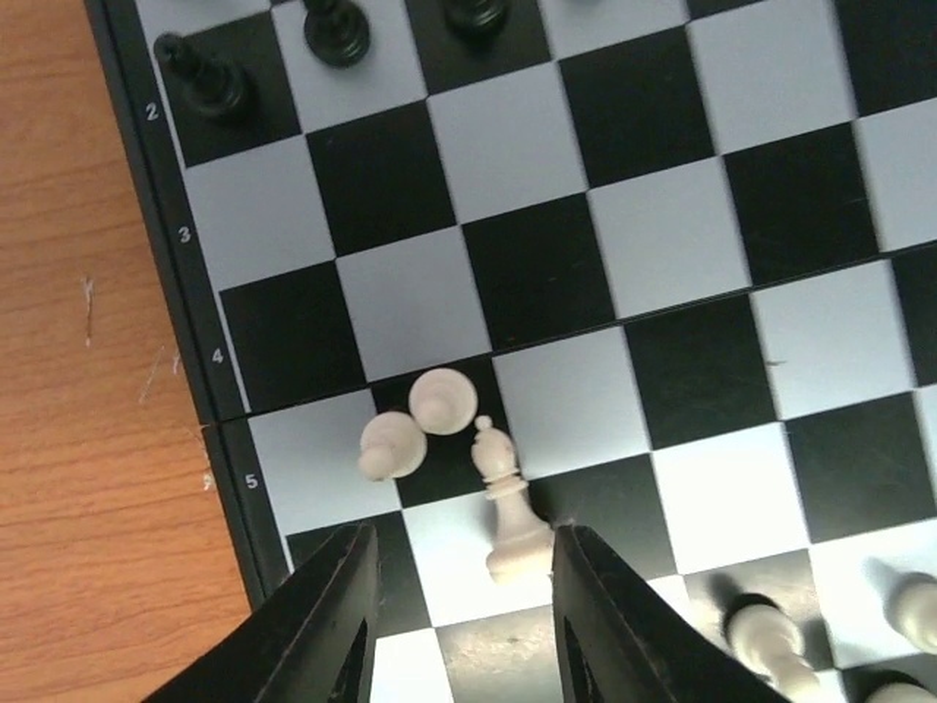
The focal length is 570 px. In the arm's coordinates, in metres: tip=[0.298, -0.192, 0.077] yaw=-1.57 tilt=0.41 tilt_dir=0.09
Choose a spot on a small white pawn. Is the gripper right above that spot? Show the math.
Small white pawn: at (444, 399)
Where the gripper would land: (475, 487)
Error right in the image ≈ -0.007 m
Error up in the image ≈ 0.023 m
Image right, in the arm's axes = (cos(yaw), sin(yaw)) = (cos(-1.57), sin(-1.57)) = (0.001, -1.000)
Image up, in the arm's axes = (-sin(yaw), cos(yaw)) = (1.000, 0.001)
Move = error right × image right + error up × image up = -0.007 × (0.001, -1.000) + 0.023 × (1.000, 0.001) = (0.023, 0.007) m
Target = tip + move = (0.298, -0.192) + (0.023, 0.007) = (0.321, -0.185) m
Length of the move = √(0.023² + 0.007²) = 0.024 m
Lined up (within 0.02 m)? 0.024 ≥ 0.02, so no
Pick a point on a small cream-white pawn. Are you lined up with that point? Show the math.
Small cream-white pawn: at (912, 608)
Where the gripper would land: (475, 487)
Error right in the image ≈ 0.103 m
Error up in the image ≈ -0.027 m
Image right, in the arm's axes = (cos(yaw), sin(yaw)) = (cos(-1.57), sin(-1.57)) = (0.001, -1.000)
Image up, in the arm's axes = (-sin(yaw), cos(yaw)) = (1.000, 0.001)
Move = error right × image right + error up × image up = 0.103 × (0.001, -1.000) + (-0.027) × (1.000, 0.001) = (-0.027, -0.103) m
Target = tip + move = (0.298, -0.192) + (-0.027, -0.103) = (0.271, -0.295) m
Length of the move = √((-0.027)² + (-0.103)²) = 0.106 m
Lined up (within 0.02 m)? 0.106 ≥ 0.02, so no
